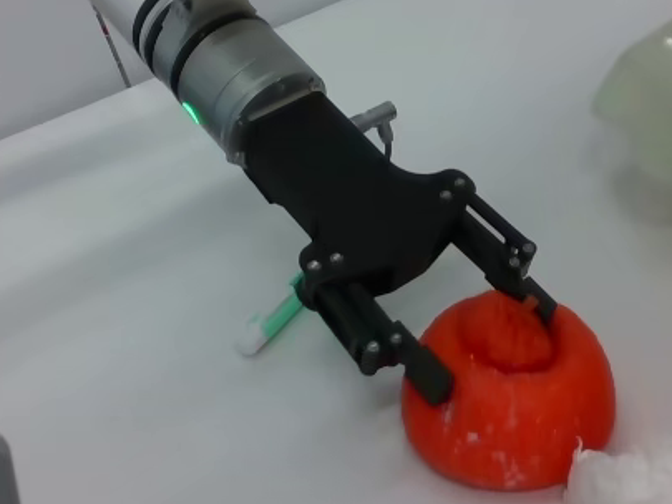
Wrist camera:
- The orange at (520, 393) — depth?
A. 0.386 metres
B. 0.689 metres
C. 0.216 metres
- A
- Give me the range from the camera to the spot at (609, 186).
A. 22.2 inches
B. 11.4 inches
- A
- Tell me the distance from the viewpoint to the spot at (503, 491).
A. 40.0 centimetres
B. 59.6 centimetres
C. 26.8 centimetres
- A
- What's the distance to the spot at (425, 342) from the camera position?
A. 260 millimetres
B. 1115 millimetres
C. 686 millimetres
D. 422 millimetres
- D
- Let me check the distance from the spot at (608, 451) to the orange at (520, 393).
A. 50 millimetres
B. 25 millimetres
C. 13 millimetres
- A
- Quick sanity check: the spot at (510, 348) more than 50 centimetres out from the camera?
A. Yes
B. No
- B
